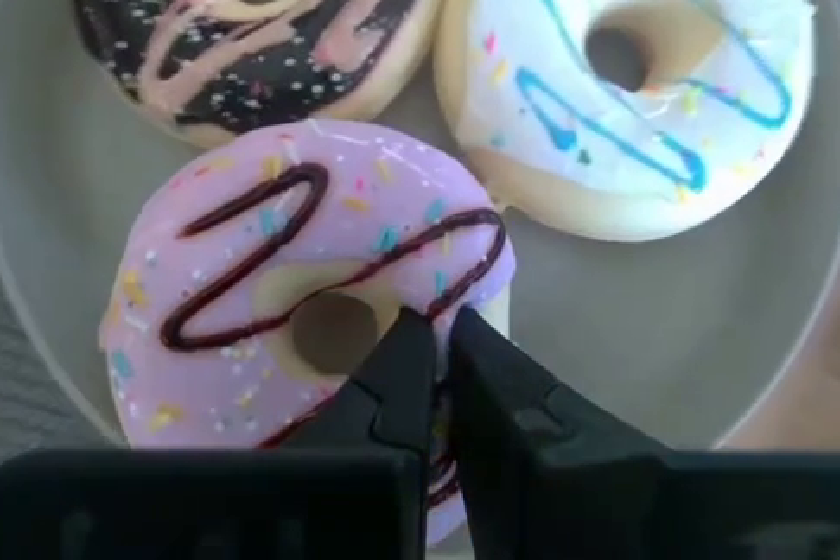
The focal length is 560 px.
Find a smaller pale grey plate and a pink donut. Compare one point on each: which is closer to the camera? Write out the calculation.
Smaller pale grey plate: pixel (664, 324), depth ≈ 13.3 cm
Pink donut: pixel (327, 206), depth ≈ 9.8 cm
Compare the depths: 9.8 < 13.3
Closer to the camera: pink donut
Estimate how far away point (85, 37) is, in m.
0.118
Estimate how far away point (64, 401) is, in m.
0.141
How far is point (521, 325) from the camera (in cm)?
14.1
